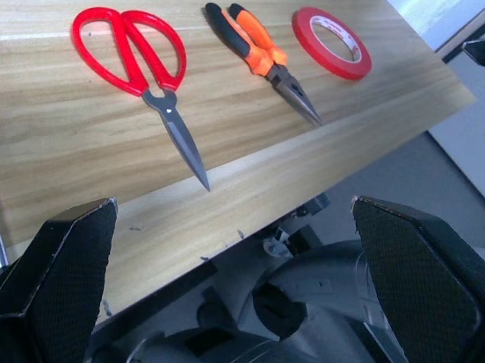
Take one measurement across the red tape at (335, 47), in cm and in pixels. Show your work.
True size ≈ 11.5 cm
Edges: (298, 10), (363, 76)
Size in the image = √((363 − 298)² + (76 − 10)²) = 93 px
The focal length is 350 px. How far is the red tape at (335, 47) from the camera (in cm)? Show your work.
Depth = focal length × true size / size in the image = 350 × 11.5 / 93 = 43.3 cm
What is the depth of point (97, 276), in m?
0.088
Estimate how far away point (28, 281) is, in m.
0.063
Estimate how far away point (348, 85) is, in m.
0.412
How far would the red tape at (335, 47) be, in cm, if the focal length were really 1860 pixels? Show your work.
Depth = focal length × true size / size in the image = 1860 × 11.5 / 93 = 230.0 cm
